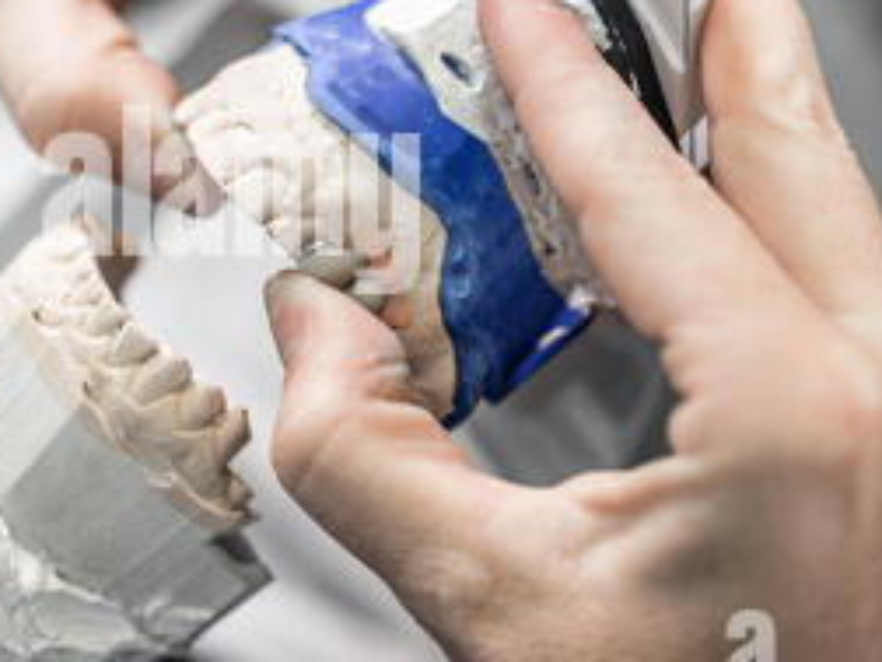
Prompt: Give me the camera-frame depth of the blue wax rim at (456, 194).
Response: 34.8 cm

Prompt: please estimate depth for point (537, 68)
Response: 33.8 cm

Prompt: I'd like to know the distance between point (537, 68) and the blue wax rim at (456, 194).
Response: 2.4 cm

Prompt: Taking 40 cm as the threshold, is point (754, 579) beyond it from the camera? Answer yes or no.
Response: No

